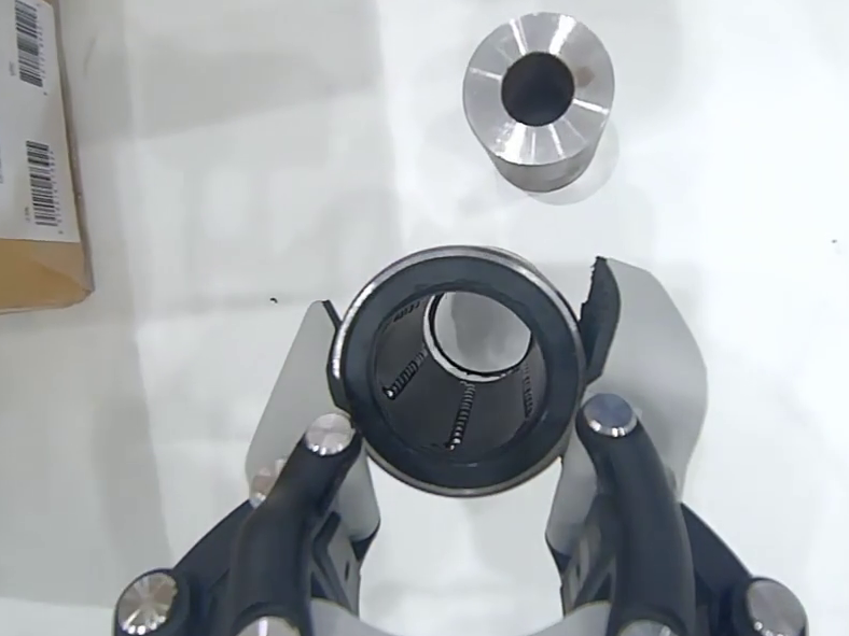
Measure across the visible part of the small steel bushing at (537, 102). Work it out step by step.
Physical size ~ 3.7 cm
Opposite edges: (475, 134), (611, 66)
Apparent size = sqrt((611 - 475)**2 + (134 - 66)**2) = 152 px
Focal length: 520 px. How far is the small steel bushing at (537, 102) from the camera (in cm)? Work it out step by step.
Distance = focal length * physical size / apparent size = 520 * 3.7 / 152 = 12.7 cm
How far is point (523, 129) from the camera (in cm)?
12.7
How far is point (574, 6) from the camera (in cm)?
16.9
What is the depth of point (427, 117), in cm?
18.2
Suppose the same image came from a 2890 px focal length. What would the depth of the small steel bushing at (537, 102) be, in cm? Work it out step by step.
Distance = focal length * physical size / apparent size = 2890 * 3.7 / 152 = 70.3 cm
